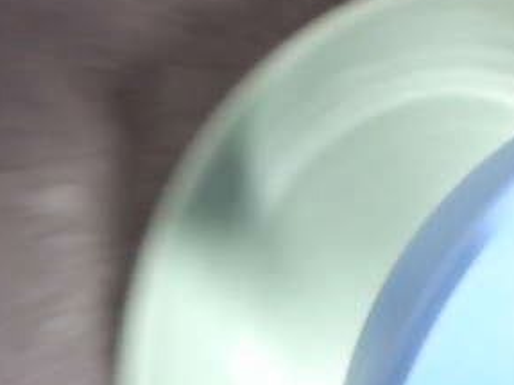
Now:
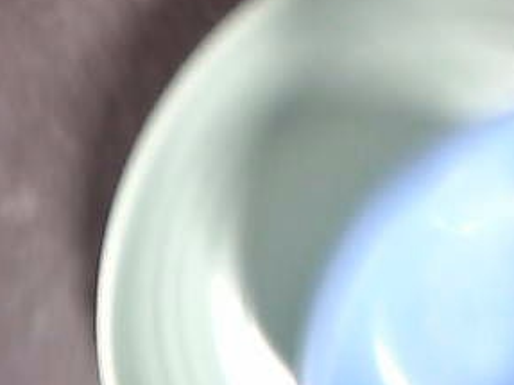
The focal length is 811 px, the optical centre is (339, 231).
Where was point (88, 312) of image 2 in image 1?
[108, 314]
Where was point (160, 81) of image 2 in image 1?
[210, 93]
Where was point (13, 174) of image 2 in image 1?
[56, 164]
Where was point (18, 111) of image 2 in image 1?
[71, 102]
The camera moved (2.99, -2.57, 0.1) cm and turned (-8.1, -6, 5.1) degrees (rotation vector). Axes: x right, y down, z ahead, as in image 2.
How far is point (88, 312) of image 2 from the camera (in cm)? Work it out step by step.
Match in image 1: (108, 314)
Lens distortion: small
Without the rotation = (108, 314) rotated by (8.1, 6, -5.1) degrees = (202, 214)
Disparity in x = 202 - 88 = 114 px
Pixels from centre = 202 - 339 = -137 px
Depth = (focal length * move right - pixels from centre * move ahead) / disparity = (811 * 2.99 - (-137) * 0.1) / 114 = (2424.89 - (-13.7)) / 114 = 2438.59 / 114 = 21.4 cm
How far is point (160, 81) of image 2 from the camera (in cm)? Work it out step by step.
Match in image 1: (210, 93)
Lens distortion: small
Without the rotation = (210, 93) rotated by (8.1, 6, -5.1) degrees = (276, -18)
Disparity in x = 276 - 160 = 116 px
Pixels from centre = 276 - 339 = -63 px
Depth = (focal length * move right - pixels from centre * move ahead) / disparity = (811 * 2.99 - (-63) * 0.1) / 116 = (2424.89 - (-6.3)) / 116 = 2431.19 / 116 = 21.0 cm
